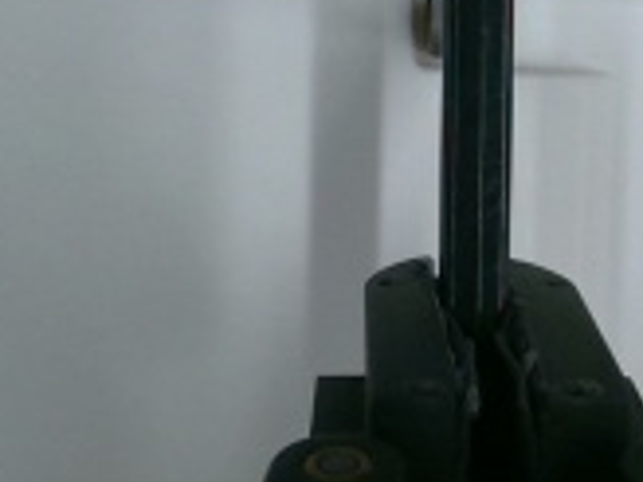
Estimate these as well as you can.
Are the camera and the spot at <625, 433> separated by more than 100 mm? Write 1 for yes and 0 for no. 0
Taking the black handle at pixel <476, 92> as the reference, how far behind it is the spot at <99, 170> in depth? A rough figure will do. 59 mm
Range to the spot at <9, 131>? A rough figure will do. 145 mm
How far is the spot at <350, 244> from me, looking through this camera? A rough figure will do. 147 mm
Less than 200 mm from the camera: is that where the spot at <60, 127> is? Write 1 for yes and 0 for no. 1
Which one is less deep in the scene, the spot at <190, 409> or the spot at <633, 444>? the spot at <633, 444>
